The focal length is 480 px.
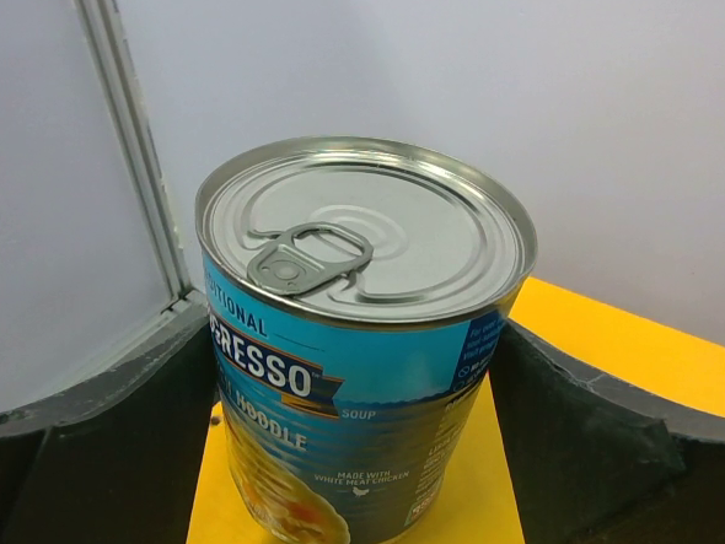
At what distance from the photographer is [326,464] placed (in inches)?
4.67

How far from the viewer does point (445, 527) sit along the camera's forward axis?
0.171m

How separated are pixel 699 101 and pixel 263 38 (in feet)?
1.174

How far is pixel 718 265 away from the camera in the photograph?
1.067 ft

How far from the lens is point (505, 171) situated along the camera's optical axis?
1.246 feet

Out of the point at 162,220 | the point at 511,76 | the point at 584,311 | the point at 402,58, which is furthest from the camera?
the point at 162,220

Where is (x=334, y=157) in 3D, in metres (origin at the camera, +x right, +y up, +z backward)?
(-0.008, 0.033, -0.141)

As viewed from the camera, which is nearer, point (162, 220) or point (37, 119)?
point (37, 119)

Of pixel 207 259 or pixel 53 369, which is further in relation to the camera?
pixel 53 369

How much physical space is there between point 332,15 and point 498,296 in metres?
0.371

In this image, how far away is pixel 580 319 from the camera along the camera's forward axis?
25.7 centimetres

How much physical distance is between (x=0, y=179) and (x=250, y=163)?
55.6cm

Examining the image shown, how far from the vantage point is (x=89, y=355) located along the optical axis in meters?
0.706

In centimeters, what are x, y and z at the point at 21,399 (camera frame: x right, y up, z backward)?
(-47.0, -17.6, -65.0)

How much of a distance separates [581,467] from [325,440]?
0.055m

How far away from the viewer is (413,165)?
0.466 feet

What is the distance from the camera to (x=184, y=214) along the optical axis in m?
0.708

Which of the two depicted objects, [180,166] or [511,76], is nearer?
[511,76]

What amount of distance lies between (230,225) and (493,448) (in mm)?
146

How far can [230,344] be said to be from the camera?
0.109 m

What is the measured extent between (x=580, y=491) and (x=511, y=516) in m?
0.103

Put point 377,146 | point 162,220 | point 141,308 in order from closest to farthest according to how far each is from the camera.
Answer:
point 377,146 < point 162,220 < point 141,308

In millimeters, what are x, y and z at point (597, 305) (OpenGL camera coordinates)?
(131, -19, -267)
